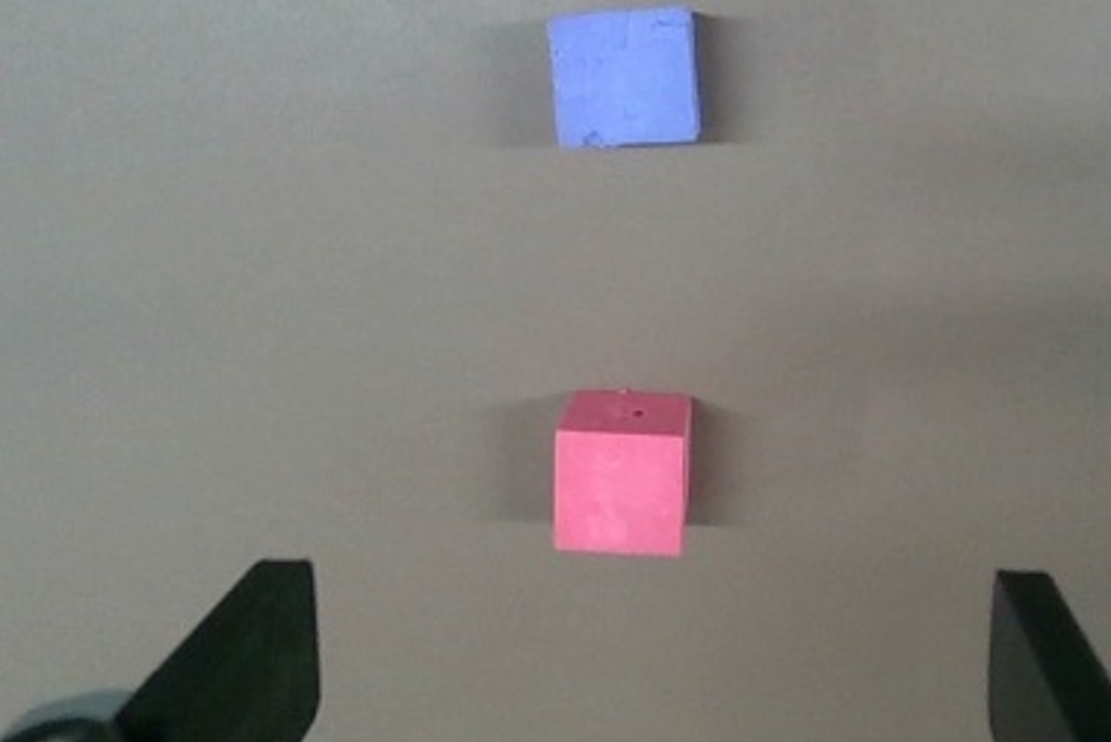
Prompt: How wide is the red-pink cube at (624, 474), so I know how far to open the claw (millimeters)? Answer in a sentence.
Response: The width across the red-pink cube at (624, 474) works out to 63 millimeters.

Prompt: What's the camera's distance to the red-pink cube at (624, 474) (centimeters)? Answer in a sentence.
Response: The camera sees the red-pink cube at (624, 474) at a depth of 53.2 centimeters.

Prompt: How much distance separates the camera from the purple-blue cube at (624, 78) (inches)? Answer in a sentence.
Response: In camera coordinates, the purple-blue cube at (624, 78) has a depth of 19.8 inches.

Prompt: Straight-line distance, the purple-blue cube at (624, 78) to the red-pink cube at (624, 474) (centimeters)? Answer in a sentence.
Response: The straight-line distance between the purple-blue cube at (624, 78) and the red-pink cube at (624, 474) is 18.3 centimeters.

